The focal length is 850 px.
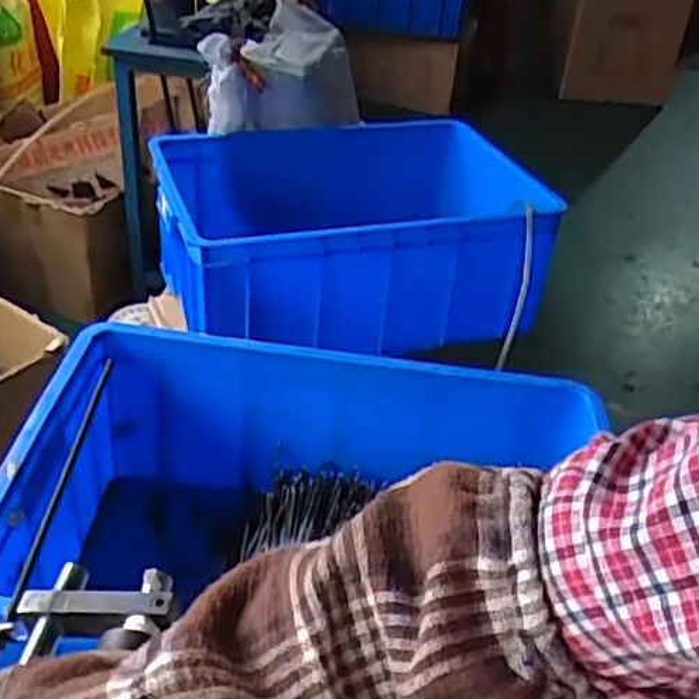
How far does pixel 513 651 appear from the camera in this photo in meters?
0.318

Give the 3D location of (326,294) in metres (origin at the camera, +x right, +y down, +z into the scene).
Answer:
(-0.034, -0.082, 1.267)

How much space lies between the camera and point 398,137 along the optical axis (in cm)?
158.9

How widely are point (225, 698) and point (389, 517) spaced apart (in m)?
0.100

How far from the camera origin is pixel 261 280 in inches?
47.94

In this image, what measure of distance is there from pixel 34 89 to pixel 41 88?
21 millimetres

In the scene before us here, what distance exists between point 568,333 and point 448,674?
5.809 feet

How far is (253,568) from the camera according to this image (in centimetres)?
38.0

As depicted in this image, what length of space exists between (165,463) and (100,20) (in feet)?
4.428

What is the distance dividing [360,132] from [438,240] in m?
0.357

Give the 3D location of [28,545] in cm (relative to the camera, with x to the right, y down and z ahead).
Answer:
(-29.9, 18.3, 78.0)

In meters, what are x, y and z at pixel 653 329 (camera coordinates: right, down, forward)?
(0.743, -0.048, 2.110)

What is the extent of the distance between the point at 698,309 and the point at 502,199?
0.864 metres

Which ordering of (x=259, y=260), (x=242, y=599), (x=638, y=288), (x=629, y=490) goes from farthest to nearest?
(x=638, y=288) > (x=259, y=260) > (x=242, y=599) > (x=629, y=490)

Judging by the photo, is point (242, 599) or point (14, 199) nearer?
point (242, 599)

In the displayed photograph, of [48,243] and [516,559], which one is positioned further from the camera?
[48,243]

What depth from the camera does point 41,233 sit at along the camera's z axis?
5.708 feet

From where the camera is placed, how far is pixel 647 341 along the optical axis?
2.081 meters

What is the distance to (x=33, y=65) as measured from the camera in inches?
82.74

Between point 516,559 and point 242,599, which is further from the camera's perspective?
point 242,599

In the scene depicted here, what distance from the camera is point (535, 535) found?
318 mm

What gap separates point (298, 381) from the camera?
39.86 inches

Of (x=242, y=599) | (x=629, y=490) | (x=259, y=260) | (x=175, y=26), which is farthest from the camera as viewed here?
(x=175, y=26)
